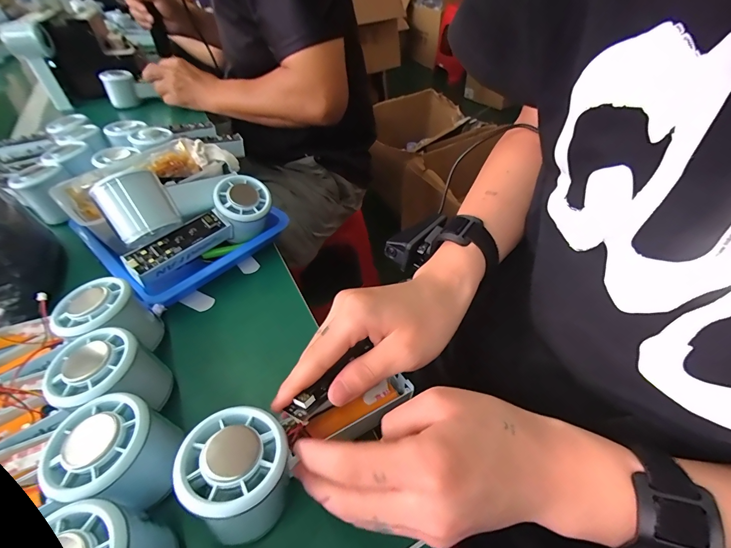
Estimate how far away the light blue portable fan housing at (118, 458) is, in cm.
21.8
